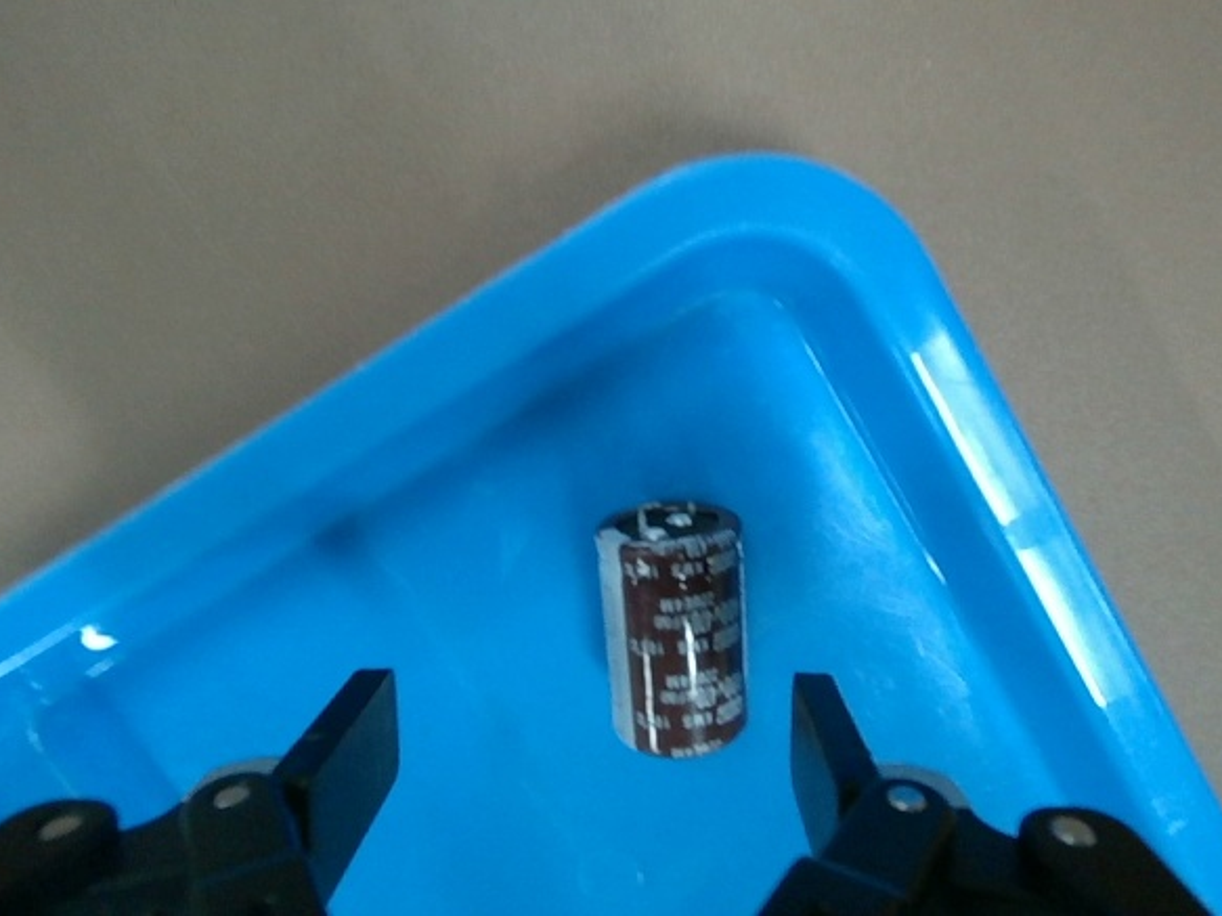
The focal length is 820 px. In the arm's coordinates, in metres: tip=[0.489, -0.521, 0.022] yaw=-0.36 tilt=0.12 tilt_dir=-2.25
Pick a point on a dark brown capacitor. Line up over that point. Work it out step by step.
Dark brown capacitor: pixel (675, 627)
Going straight down, the gripper lands at: (604, 661)
Gap right in the picture ≈ 0.017 m
Gap up in the picture ≈ 0.022 m
Picture right, in the arm's axes = (cos(yaw), sin(yaw)) = (cos(-0.36), sin(-0.36)) = (0.936, -0.352)
Picture up, in the arm's axes = (-sin(yaw), cos(yaw)) = (0.352, 0.936)
Move = gap right × picture right + gap up × picture up = 0.017 × (0.936, -0.352) + 0.022 × (0.352, 0.936) = (0.024, 0.015) m
New position = tip + move = (0.489, -0.521) + (0.024, 0.015) = (0.513, -0.506) m
Length of the move = √(0.024² + 0.015²) = 0.028 m
Lined up to begin with (within 0.02 m)? 0.028 ≥ 0.02, so no
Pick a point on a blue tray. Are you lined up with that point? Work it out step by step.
Blue tray: pixel (952, 390)
Going straight down, the gripper lands at: (604, 661)
Gap right in the picture ≈ 0.066 m
Gap up in the picture ≈ 0.070 m
Picture right, in the arm's axes = (cos(yaw), sin(yaw)) = (cos(-0.36), sin(-0.36)) = (0.936, -0.352)
Picture up, in the arm's axes = (-sin(yaw), cos(yaw)) = (0.352, 0.936)
Move = gap right × picture right + gap up × picture up = 0.066 × (0.936, -0.352) + 0.070 × (0.352, 0.936) = (0.086, 0.042) m
New position = tip + move = (0.489, -0.521) + (0.086, 0.042) = (0.575, -0.479) m
Length of the move = √(0.086² + 0.042²) = 0.096 m
Lined up (within 0.02 m)? 0.096 ≥ 0.02, so no
